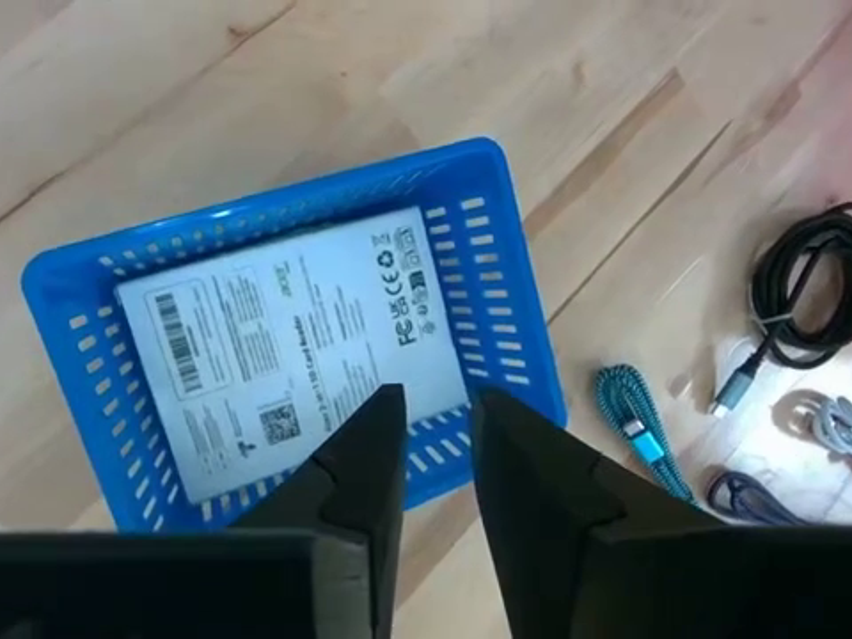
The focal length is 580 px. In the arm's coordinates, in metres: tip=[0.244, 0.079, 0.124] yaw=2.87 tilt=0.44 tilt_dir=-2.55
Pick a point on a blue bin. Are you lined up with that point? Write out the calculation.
Blue bin: pixel (70, 286)
Going straight down, the gripper lands at: (329, 349)
Gap right in the picture ≈ -0.087 m
Gap up in the picture ≈ 0.024 m
Picture right, in the arm's axes = (cos(yaw), sin(yaw)) = (cos(2.87), sin(2.87)) = (-0.963, 0.268)
Picture up, in the arm's axes = (-sin(yaw), cos(yaw)) = (-0.268, -0.963)
Move = gap right * picture right + gap up * picture up = -0.087 * (-0.963, 0.268) + 0.024 * (-0.268, -0.963) = (0.077, -0.046) m
New position = tip + move = (0.244, 0.079) + (0.077, -0.046) = (0.321, 0.033) m
Length of the move = sqrt(0.077^2 + (-0.046)^2) = 0.090 m
Lined up (within 0.02 m)? 0.090 >= 0.02, so no
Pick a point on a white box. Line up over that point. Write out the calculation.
White box: pixel (300, 357)
Going straight down, the gripper lands at: (329, 349)
Gap right in the picture ≈ -0.011 m
Gap up in the picture ≈ -0.003 m
Picture right, in the arm's axes = (cos(yaw), sin(yaw)) = (cos(2.87), sin(2.87)) = (-0.963, 0.268)
Picture up, in the arm's axes = (-sin(yaw), cos(yaw)) = (-0.268, -0.963)
Move = gap right * picture right + gap up * picture up = -0.011 * (-0.963, 0.268) + (-0.003) * (-0.268, -0.963) = (0.011, 0.000) m
New position = tip + move = (0.244, 0.079) + (0.011, 0.000) = (0.255, 0.079) m
Length of the move = sqrt(0.011^2 + 0.000^2) = 0.011 m
Lined up already (within 0.02 m)? 0.011 < 0.02, so yes
